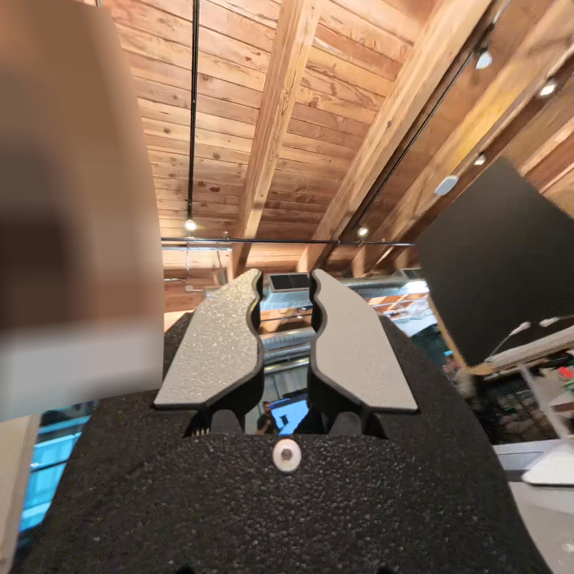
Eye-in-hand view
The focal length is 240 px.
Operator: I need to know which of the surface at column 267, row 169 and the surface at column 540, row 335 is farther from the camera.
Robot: The surface at column 267, row 169
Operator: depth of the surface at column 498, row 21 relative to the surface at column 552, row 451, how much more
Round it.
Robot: 1.8 m
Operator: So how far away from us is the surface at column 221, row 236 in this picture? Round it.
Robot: 3.2 m
